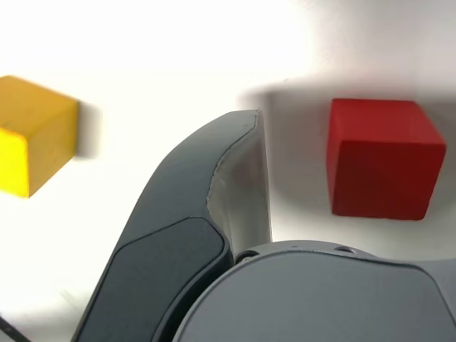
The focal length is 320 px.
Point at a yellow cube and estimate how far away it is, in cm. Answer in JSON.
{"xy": [31, 146], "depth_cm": 14.5}
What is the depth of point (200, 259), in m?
0.07
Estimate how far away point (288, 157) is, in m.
0.18
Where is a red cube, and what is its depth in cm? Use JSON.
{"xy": [382, 158], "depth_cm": 12.7}
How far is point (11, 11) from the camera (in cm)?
15.2
